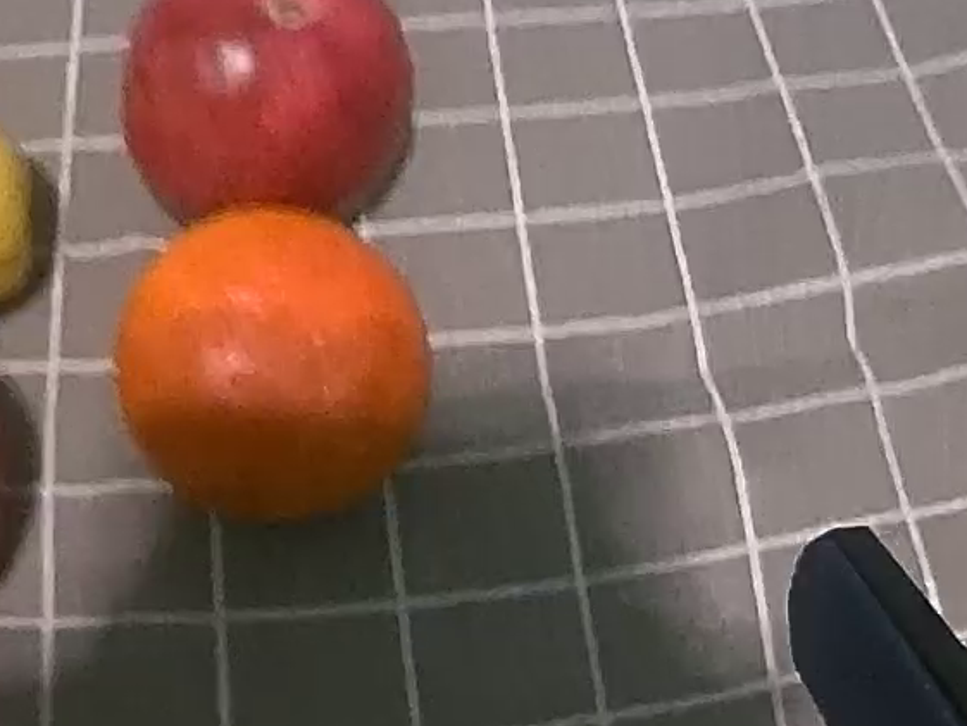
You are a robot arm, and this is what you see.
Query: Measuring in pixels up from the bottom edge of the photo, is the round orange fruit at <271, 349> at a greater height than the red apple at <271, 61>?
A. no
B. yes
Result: A
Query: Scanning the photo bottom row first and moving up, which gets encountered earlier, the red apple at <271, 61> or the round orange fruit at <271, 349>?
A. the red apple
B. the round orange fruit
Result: B
